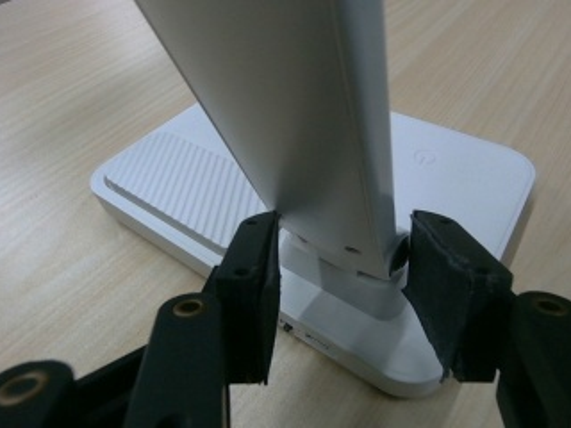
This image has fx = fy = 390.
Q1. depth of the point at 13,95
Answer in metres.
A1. Approximately 0.28 metres.

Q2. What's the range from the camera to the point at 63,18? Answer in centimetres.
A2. It's roughly 37 centimetres from the lens.

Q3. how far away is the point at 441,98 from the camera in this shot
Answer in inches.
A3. It's 9 inches away.

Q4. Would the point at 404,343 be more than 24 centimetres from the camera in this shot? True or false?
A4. false

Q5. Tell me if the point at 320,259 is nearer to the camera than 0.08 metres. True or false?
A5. false

